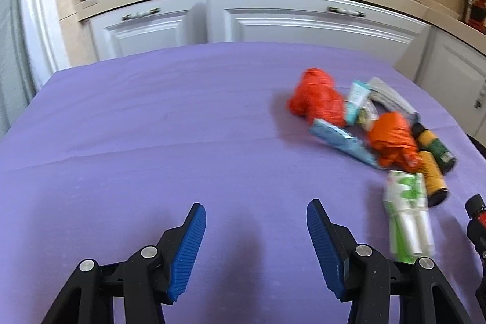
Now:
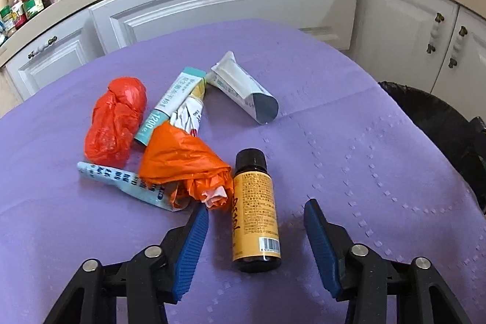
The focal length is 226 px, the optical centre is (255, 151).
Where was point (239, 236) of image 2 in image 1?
[433, 180]
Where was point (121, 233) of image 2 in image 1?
[345, 180]
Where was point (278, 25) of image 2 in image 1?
[382, 63]
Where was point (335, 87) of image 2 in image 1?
[437, 120]
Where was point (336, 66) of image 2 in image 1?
[433, 106]
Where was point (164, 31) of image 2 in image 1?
[270, 39]
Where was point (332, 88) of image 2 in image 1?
[435, 120]
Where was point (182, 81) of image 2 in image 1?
[357, 88]
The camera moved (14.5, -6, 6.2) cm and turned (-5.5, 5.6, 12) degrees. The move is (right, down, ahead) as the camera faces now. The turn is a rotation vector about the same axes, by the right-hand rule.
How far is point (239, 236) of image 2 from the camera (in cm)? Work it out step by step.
Match in image 1: (433, 180)
Lens distortion: too large to triangulate
Depth ~ 10.0 cm
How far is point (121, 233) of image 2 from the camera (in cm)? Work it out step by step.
Match in image 1: (345, 180)
Lens distortion: too large to triangulate
Depth ~ 12.0 cm
